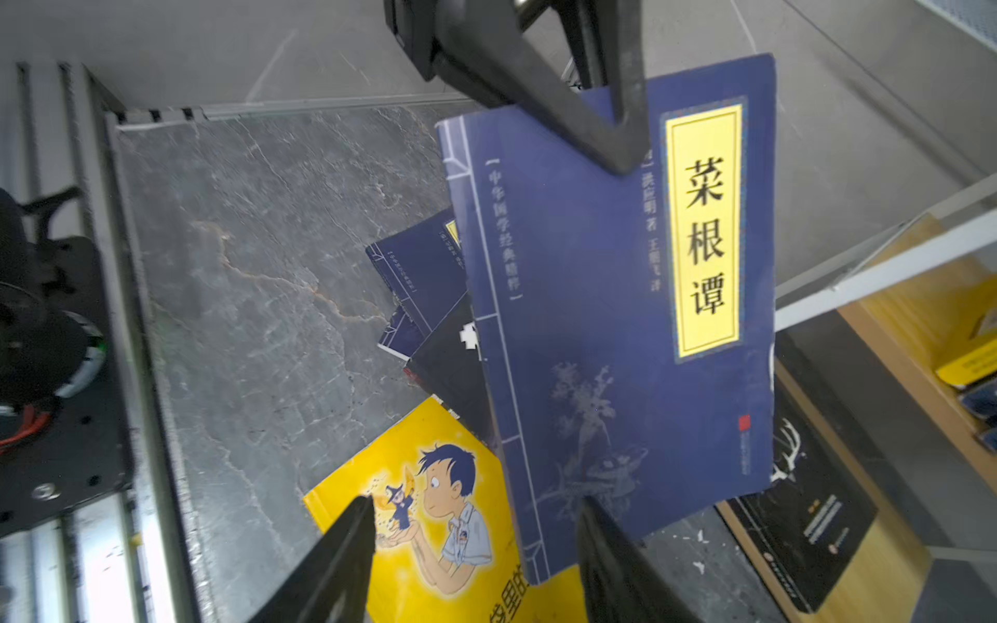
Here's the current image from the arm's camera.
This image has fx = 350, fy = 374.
**Using only one horizontal arrow key, which one, left or right, walks a crosshair from the navy book at <621, 275> onto the dark-covered book at <400, 340>?
(A) left
(B) right**
A

**If the gripper moves left in the camera's view, relative to the navy book at <621, 275> is it heading toward it or away from it?
(A) toward it
(B) away from it**
B

